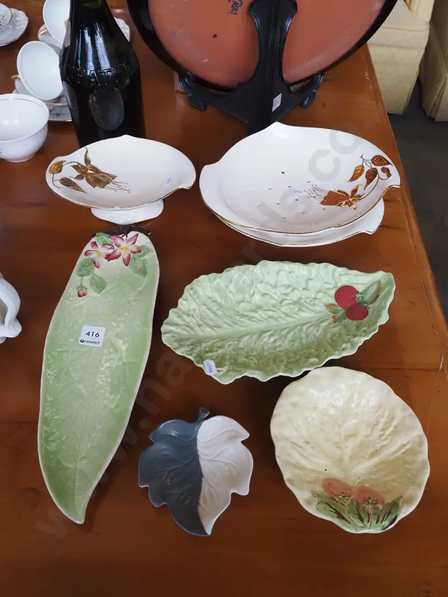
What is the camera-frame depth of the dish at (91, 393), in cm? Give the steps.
Edges: (138, 229), (59, 510)
Real size parallel to the image plane ≈ 27.3 cm
Apparent size = sqrt((138 - 59)^2 + (510 - 229)^2) = 292 px
Focal length ≈ 520 px
Depth = focal length * real size / apparent size = 520 * 27.3 / 292 = 48.6 cm
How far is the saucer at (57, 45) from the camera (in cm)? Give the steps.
Edges: (38, 39), (130, 30)
Real size parallel to the image plane ≈ 16.5 cm
Apparent size = sqrt((130 - 38)^2 + (39 - 30)^2) = 92 px
Depth = focal length * real size / apparent size = 520 * 16.5 / 92 = 93.3 cm
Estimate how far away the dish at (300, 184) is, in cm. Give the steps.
Edges: (200, 172), (383, 196)
Real size parallel to the image plane ≈ 21.2 cm
Apparent size = sqrt((383 - 200)^2 + (196 - 172)^2) = 185 px
Depth = focal length * real size / apparent size = 520 * 21.2 / 185 = 59.6 cm
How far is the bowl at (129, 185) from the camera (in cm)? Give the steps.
Edges: (59, 196), (191, 161)
Real size parallel to the image plane ≈ 17.6 cm
Apparent size = sqrt((191 - 59)^2 + (196 - 161)^2) = 137 px
Depth = focal length * real size / apparent size = 520 * 17.6 / 137 = 66.8 cm
